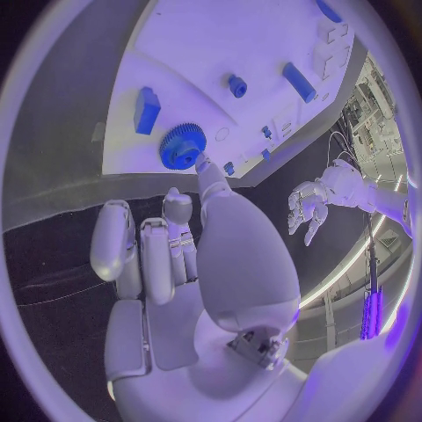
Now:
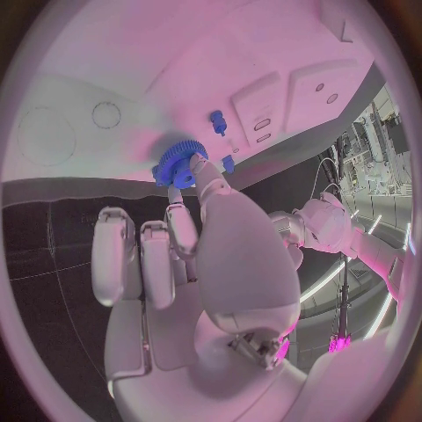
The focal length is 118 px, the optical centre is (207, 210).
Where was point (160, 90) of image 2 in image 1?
[248, 121]
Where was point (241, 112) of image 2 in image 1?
[277, 124]
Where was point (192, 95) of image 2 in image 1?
[258, 121]
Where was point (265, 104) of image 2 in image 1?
[287, 116]
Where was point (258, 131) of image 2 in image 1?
[284, 130]
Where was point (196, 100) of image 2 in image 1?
[258, 123]
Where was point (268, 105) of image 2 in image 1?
[289, 116]
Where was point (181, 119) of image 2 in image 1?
[250, 133]
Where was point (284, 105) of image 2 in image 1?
[297, 112]
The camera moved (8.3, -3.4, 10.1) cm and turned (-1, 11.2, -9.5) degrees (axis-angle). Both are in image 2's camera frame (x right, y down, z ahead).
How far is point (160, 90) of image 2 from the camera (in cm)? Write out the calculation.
Match in image 1: (248, 121)
Lens distortion: too large to triangulate
Depth by eye ≈ 6.4 cm
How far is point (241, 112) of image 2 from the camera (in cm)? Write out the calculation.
Match in image 1: (277, 124)
Lens distortion: too large to triangulate
Depth by eye ≈ 10.4 cm
